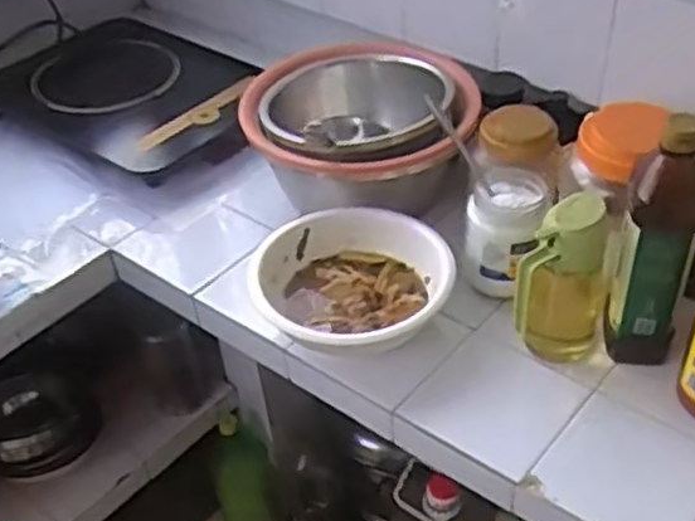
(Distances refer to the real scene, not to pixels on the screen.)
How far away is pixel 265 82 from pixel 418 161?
0.897 ft

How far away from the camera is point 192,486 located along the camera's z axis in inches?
59.21

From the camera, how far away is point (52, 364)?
4.020 ft

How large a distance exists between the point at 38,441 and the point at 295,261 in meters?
0.469

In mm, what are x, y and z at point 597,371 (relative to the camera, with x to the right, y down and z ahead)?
(266, 120, 872)

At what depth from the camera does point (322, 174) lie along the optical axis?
0.992m

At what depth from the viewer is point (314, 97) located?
1160 millimetres

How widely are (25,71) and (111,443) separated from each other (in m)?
0.579

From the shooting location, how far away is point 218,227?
1145 millimetres

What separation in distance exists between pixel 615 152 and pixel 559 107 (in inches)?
6.49

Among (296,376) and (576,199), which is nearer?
(576,199)

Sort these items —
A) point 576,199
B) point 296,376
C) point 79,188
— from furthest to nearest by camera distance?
point 79,188, point 296,376, point 576,199

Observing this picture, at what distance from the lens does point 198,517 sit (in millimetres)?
1528

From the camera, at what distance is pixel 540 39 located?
104.0 centimetres

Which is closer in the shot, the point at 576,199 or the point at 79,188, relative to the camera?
the point at 576,199

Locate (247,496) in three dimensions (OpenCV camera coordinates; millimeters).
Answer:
(-182, 434, 1502)

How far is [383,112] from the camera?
1153 millimetres

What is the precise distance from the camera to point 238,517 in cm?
153.0

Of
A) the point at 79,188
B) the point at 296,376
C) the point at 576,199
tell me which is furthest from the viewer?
the point at 79,188

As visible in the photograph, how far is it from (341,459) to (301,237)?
53.3 cm

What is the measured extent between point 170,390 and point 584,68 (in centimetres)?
78.4

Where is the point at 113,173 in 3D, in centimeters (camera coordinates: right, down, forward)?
(-31.6, -11.3, 118.4)

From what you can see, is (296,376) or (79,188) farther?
(79,188)
